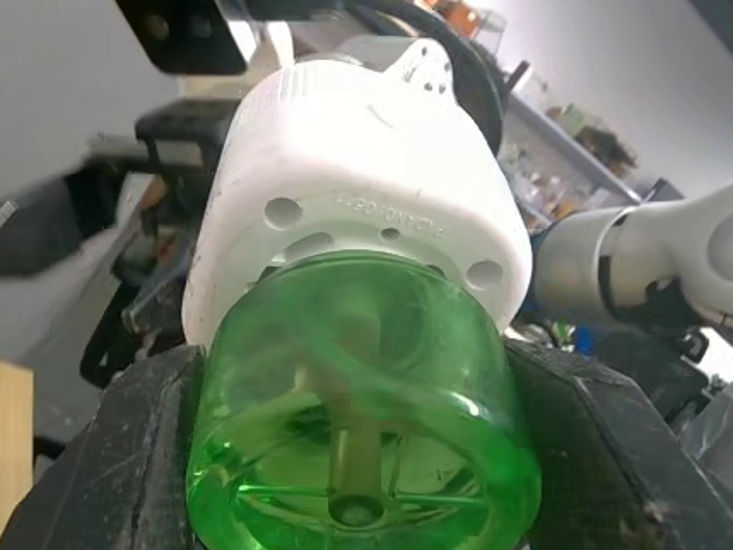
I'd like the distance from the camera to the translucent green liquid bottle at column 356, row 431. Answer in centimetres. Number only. 7.9
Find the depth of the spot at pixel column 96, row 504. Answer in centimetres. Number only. 6.0
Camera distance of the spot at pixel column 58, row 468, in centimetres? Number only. 6.5
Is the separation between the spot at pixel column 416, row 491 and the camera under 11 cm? Yep.
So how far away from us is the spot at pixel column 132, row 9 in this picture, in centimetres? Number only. 20.5
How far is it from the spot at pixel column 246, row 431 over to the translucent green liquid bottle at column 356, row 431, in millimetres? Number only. 13
